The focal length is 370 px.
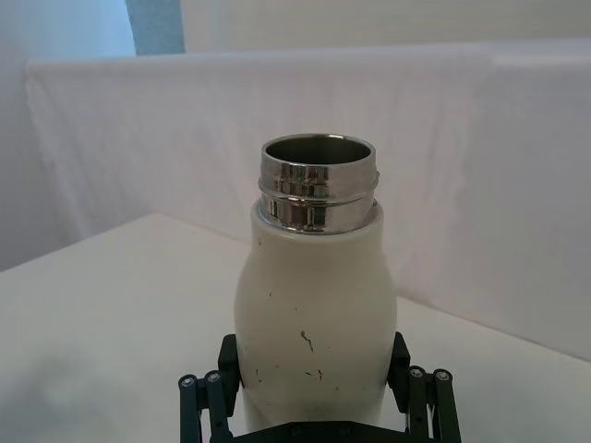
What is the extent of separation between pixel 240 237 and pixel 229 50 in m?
0.32

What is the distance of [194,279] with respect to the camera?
549mm

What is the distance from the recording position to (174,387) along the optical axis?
1.194ft

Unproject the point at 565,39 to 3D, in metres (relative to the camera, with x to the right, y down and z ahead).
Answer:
(0.229, -0.162, 0.309)

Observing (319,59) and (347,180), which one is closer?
(347,180)

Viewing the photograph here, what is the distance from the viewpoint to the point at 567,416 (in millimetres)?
319

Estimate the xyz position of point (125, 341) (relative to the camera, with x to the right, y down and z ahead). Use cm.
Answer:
(-20.5, 13.6, 42.7)

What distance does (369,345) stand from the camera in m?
0.14

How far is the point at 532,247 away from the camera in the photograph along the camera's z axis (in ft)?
1.20

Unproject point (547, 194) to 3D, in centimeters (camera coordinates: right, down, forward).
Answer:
(23.6, -3.1, 34.2)

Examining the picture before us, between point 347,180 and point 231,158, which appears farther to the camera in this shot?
point 231,158

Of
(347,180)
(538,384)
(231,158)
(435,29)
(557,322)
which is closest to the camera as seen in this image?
(347,180)

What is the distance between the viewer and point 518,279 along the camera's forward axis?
15.17 inches

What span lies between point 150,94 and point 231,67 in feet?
0.66

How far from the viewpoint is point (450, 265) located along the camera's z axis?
0.43 metres

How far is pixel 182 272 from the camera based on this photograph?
1.863 feet

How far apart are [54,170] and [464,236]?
0.99 metres

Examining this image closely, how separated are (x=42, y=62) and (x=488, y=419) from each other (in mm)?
1037

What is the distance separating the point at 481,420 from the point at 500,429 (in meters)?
0.01

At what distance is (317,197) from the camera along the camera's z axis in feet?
0.37

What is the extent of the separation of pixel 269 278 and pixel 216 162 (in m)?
0.50

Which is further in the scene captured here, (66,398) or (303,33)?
(303,33)

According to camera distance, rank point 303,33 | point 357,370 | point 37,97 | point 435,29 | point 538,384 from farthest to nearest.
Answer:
1. point 37,97
2. point 303,33
3. point 435,29
4. point 538,384
5. point 357,370
